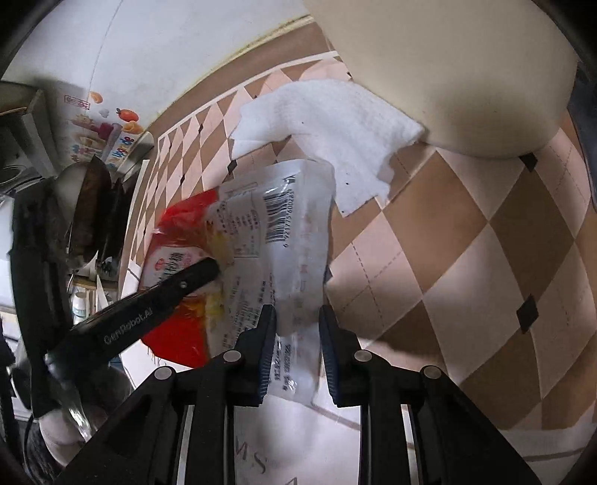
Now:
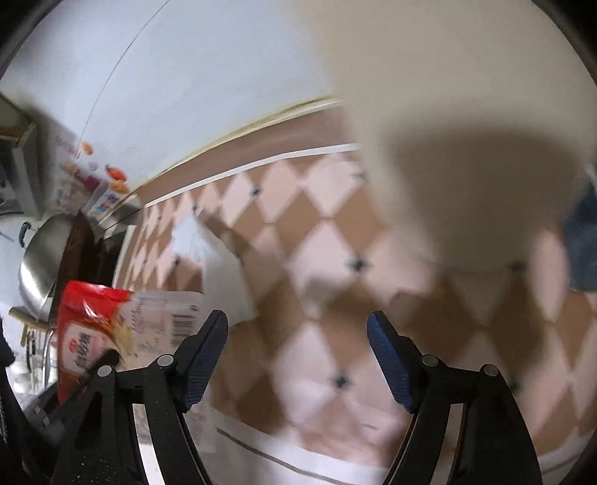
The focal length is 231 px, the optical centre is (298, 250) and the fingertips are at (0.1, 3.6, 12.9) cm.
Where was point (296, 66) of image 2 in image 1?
out of view
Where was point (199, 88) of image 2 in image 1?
[194, 20]
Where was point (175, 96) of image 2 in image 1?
[172, 31]
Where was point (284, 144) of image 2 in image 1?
[279, 56]
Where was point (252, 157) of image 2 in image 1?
[250, 73]
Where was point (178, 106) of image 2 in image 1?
[177, 39]
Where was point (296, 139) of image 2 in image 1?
[290, 50]
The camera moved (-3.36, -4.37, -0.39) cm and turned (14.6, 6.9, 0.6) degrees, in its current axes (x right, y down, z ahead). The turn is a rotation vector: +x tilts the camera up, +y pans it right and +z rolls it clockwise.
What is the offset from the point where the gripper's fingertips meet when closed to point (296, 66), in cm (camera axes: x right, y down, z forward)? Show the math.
In image 1: out of view, so can't triangulate
Depth by eye ≈ 16.3 cm
Right of the camera ≈ -0.2 cm
Down from the camera ≈ -16.9 cm
From the fingertips = (right, down, depth) - fingertips = (-0.2, -16.9, 16.3) - (0.1, 3.6, 12.9) = (-0.3, -20.5, 3.4) cm
If I closed now, would that point be between the fingertips? no
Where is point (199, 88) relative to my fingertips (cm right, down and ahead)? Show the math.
In image 1: (194, 20)
Lens distortion: too large to triangulate
Depth by eye ≈ 19.0 cm
Right of the camera ≈ -10.8 cm
Down from the camera ≈ -17.7 cm
From the fingertips = (right, down, depth) - fingertips = (-10.8, -17.7, 19.0) - (0.1, 3.6, 12.9) = (-10.9, -21.3, 6.1) cm
If I closed now, would that point be between the fingertips? no
